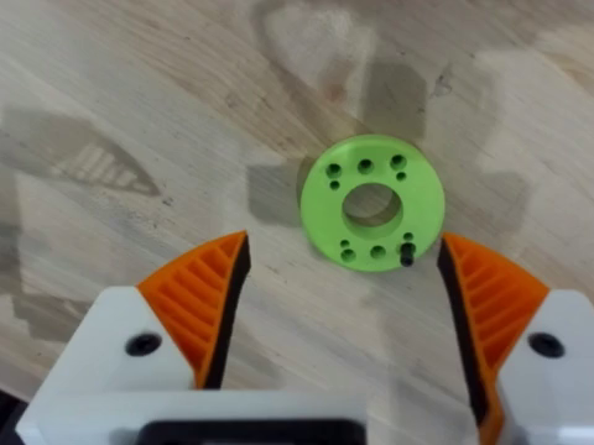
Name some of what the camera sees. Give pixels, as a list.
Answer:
- lime-green ring (370, 202)

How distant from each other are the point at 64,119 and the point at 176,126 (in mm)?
69

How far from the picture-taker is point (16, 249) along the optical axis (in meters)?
0.337

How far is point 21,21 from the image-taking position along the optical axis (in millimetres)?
266

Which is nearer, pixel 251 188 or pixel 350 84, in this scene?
pixel 350 84

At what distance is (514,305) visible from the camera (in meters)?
0.111

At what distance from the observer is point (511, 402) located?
8.3 cm

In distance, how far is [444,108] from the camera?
262 mm

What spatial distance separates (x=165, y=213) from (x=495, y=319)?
0.247m

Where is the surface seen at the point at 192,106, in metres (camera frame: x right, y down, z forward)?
(-0.063, -0.070, 0.278)

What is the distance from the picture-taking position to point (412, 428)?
38.3 centimetres

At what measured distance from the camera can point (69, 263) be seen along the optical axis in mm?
338

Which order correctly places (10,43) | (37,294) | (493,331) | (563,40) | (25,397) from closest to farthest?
(493,331) < (563,40) < (10,43) < (37,294) < (25,397)

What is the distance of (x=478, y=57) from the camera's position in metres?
0.248

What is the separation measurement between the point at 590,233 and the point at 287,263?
206mm

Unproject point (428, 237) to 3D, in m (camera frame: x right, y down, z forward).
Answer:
(0.083, 0.010, 0.280)

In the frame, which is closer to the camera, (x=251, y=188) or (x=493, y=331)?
(x=493, y=331)

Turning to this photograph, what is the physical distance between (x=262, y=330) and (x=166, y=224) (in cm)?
10.8
